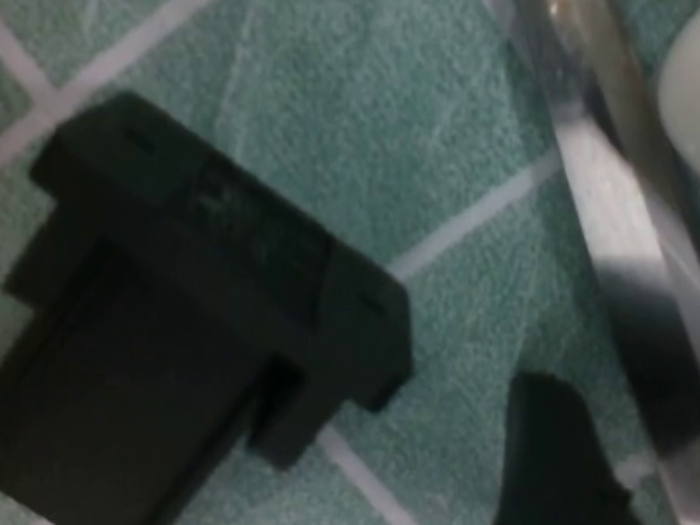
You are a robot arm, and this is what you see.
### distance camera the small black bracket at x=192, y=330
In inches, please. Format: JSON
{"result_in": 4.2}

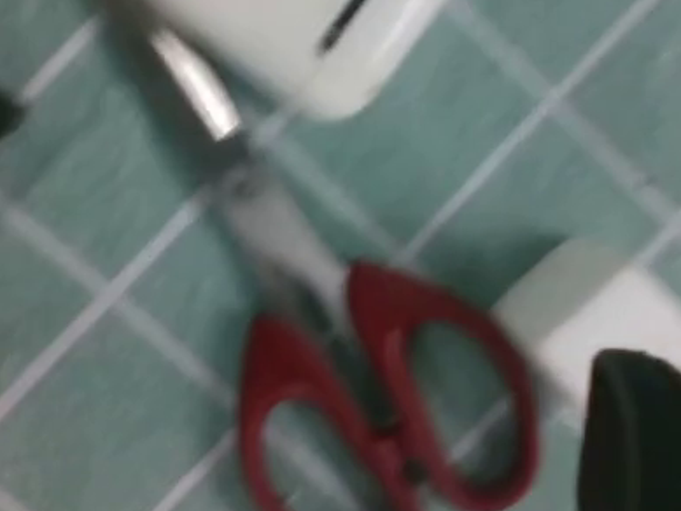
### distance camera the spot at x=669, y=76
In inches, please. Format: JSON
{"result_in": 8.6}

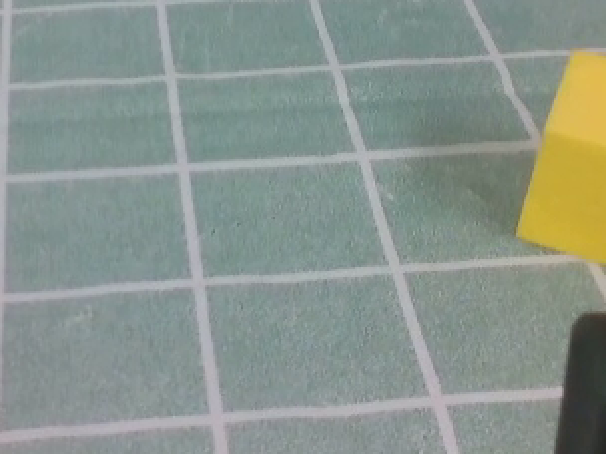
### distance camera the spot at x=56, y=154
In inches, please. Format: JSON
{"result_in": 12.8}

